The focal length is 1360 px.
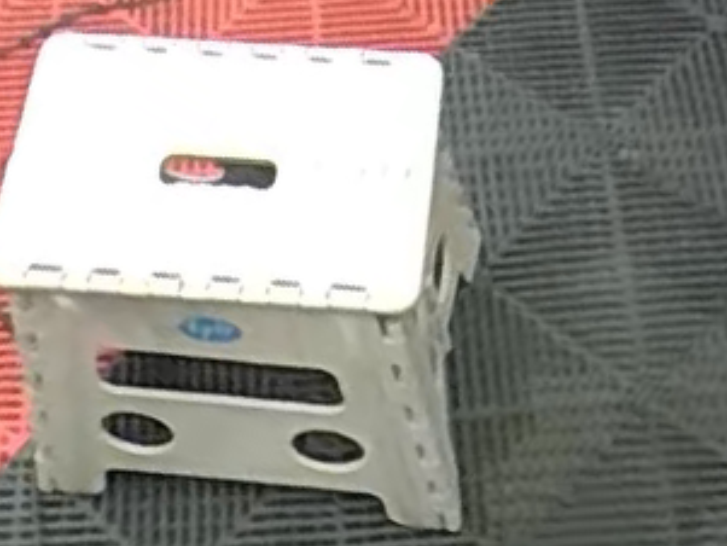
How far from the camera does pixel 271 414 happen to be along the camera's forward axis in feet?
3.43

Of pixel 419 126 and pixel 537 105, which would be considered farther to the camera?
pixel 537 105

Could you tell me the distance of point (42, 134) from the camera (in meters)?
0.99

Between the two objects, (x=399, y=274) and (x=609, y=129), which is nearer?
(x=399, y=274)

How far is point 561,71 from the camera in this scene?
1363 millimetres

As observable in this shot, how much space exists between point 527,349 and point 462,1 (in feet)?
1.37

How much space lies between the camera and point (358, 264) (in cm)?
92.5

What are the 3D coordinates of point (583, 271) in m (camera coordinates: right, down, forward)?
(0.203, -0.001, 1.247)

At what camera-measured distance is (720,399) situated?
3.889ft

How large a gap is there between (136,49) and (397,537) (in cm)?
45.6

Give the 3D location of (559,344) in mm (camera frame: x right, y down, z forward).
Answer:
(176, 64, 1217)

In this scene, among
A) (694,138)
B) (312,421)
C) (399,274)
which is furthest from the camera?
(694,138)

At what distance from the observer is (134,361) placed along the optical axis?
101.8 cm

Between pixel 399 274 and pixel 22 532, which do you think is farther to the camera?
pixel 22 532

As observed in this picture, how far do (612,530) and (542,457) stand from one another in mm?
87

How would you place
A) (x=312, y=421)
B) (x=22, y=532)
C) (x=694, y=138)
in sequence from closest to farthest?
(x=312, y=421) < (x=22, y=532) < (x=694, y=138)

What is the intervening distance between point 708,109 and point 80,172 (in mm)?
665

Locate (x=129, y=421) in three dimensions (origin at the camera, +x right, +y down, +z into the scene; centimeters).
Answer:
(-18.4, 11.7, 107.5)

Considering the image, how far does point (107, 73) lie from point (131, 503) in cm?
38.1

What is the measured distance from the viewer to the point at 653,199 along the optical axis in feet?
4.22

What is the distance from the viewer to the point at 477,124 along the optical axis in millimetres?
1333

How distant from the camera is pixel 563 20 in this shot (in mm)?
1401

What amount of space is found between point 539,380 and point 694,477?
0.16 m
